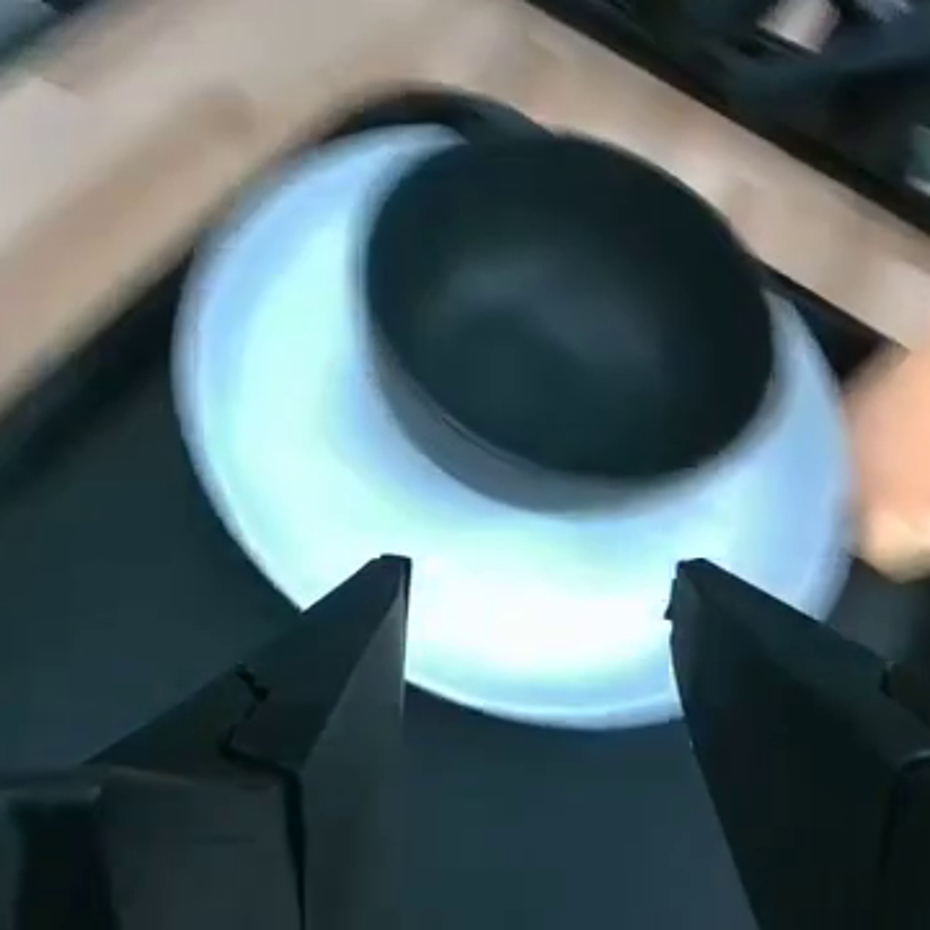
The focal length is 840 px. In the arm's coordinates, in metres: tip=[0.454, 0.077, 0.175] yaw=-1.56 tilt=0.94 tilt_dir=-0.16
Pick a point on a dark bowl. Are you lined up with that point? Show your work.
Dark bowl: at (567, 285)
Spot straight below the gripper: (377, 831)
Error right in the image ≈ 0.053 m
Error up in the image ≈ 0.190 m
Image right, in the arm's axes = (cos(yaw), sin(yaw)) = (cos(-1.56), sin(-1.56)) = (0.011, -1.000)
Image up, in the arm's axes = (-sin(yaw), cos(yaw)) = (1.000, 0.011)
Move = error right · image right + error up · image up = 0.053 · (0.011, -1.000) + 0.190 · (1.000, 0.011) = (0.191, -0.051) m
New position = tip + move = (0.454, 0.077) + (0.191, -0.051) = (0.645, 0.026) m
Distance to move = √(0.191² + (-0.051)²) = 0.198 m
Lined up (within 0.02 m)? 0.198 ≥ 0.02, so no
